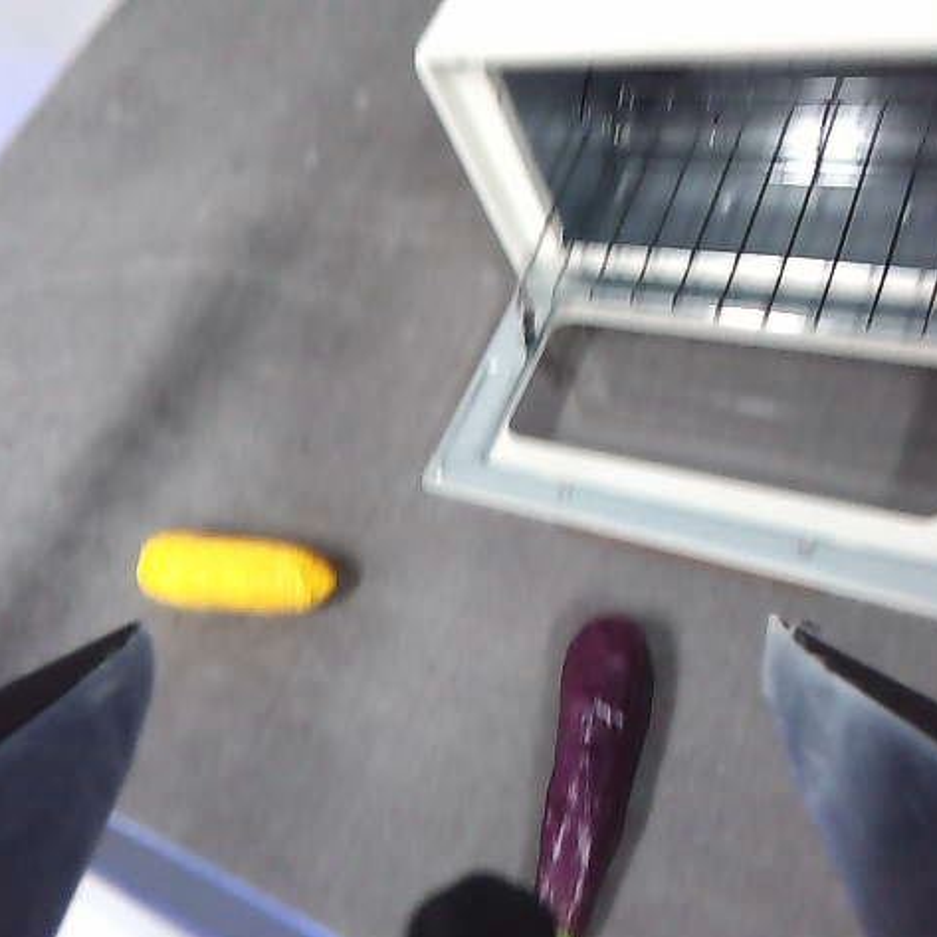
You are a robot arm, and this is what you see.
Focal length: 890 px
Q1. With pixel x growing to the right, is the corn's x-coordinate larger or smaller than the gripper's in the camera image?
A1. smaller

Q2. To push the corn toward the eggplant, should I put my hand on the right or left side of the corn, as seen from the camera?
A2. left

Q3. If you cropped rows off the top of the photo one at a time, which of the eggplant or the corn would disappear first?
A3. the corn

